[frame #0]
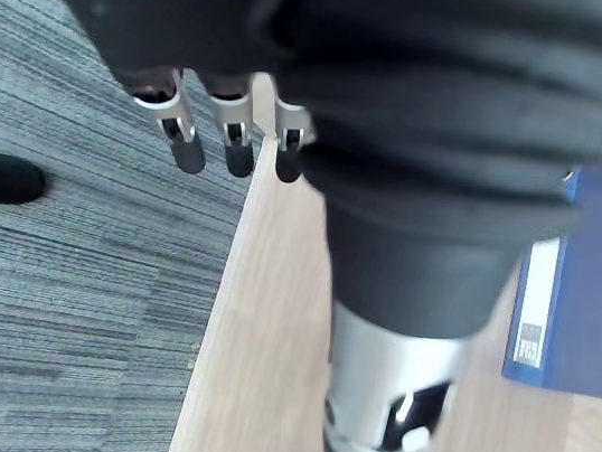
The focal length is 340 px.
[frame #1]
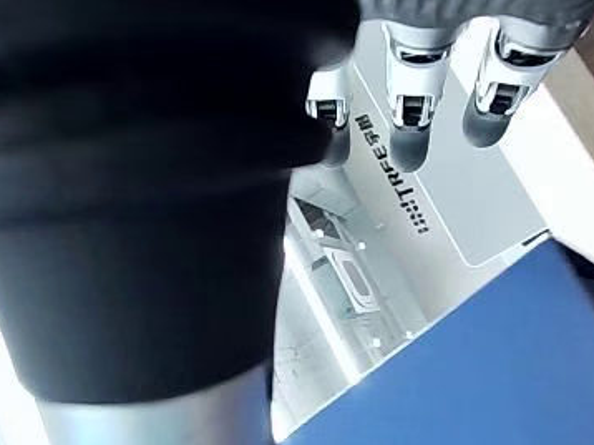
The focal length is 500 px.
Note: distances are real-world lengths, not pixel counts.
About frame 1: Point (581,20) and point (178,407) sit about 11.1 cm from each other.
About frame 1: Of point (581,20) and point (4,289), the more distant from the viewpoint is point (581,20).
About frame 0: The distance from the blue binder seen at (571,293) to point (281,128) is 36.4 cm.
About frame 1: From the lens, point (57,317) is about 6.2 cm away.
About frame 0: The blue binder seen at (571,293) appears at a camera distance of 35.1 cm.
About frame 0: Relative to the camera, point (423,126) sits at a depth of 4.6 cm.
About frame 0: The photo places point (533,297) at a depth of 34.3 cm.
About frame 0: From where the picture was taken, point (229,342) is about 57.2 cm away.
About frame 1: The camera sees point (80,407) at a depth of 6.5 cm.
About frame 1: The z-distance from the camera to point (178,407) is 6.0 cm.
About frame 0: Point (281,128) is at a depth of 14.9 cm.
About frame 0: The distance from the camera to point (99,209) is 51.4 cm.
